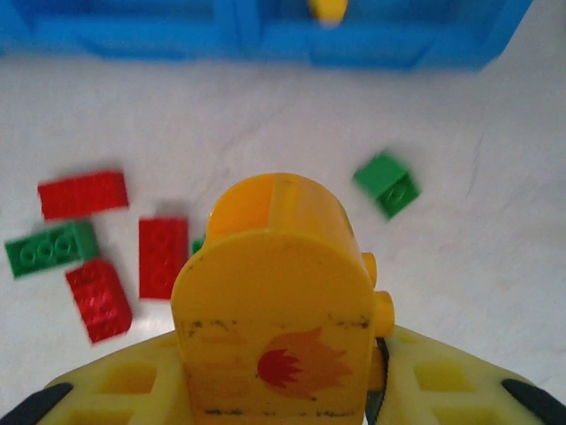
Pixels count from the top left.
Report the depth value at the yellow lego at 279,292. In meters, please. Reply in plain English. The estimated depth of the yellow lego at 279,292 from the camera is 0.062m.
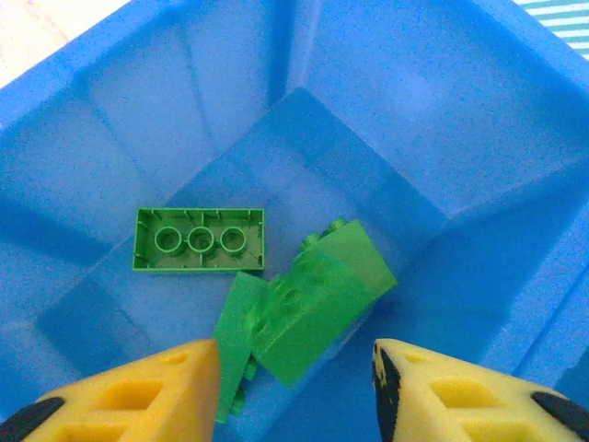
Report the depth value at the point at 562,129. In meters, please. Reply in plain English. The estimated depth of the point at 562,129 from the camera is 0.130m.
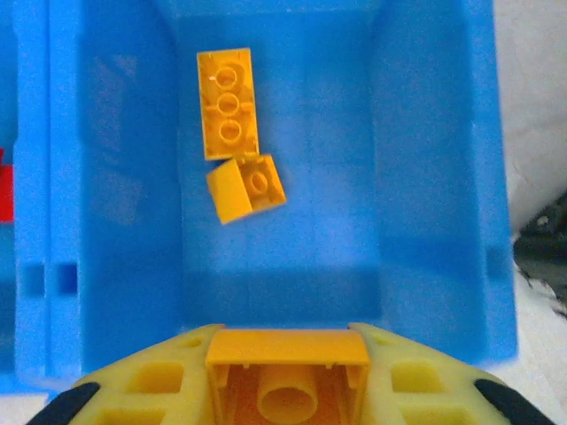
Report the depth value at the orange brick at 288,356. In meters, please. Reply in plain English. The estimated depth of the orange brick at 288,356 from the camera is 0.068m.
